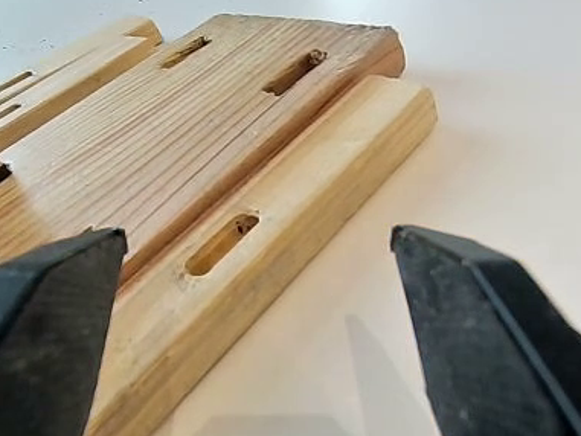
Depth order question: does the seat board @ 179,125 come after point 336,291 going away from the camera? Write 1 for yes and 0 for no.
1
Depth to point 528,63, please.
0.214 m.
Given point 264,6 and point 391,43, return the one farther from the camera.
Point 264,6.
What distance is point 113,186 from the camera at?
0.179 m.
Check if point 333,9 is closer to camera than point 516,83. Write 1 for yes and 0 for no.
0
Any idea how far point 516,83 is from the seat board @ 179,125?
0.149 m.
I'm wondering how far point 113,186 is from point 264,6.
0.228 m.
